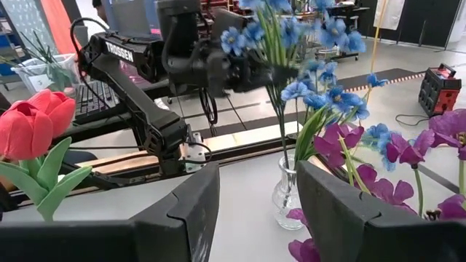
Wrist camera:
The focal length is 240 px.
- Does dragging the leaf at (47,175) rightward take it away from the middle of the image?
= no
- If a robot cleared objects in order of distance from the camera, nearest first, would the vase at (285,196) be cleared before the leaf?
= no
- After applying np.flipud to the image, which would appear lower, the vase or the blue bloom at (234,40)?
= the blue bloom
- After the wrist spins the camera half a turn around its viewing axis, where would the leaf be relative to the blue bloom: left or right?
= right
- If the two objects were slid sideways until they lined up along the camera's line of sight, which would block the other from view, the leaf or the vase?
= the leaf
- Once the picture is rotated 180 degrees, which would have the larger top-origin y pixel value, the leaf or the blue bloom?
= the blue bloom
